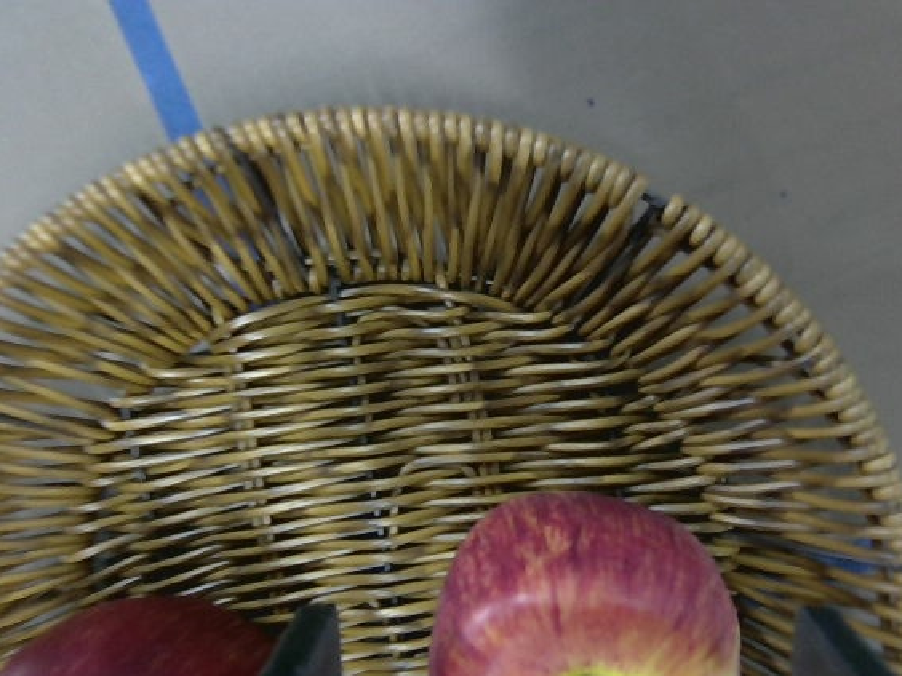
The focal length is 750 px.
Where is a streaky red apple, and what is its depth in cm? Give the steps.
Position in the image: (590, 638)
Edges: (434, 629), (739, 629)
Size in the image = 739 − 434 = 305 px
Actual size ≈ 6.1 cm
Distance = focal length × actual size / size in the image = 750 × 6.1 / 305 = 15.0 cm
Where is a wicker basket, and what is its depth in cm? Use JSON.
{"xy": [454, 206], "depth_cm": 16.8}
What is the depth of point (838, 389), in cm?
15.5
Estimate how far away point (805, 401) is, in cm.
16.4
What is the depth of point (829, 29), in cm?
18.1
